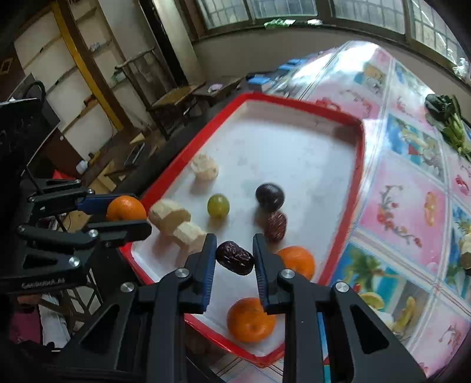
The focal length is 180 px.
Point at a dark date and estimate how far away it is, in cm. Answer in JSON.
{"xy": [235, 257], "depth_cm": 11.0}
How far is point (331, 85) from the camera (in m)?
0.263
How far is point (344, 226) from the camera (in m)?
0.134
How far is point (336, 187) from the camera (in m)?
0.177
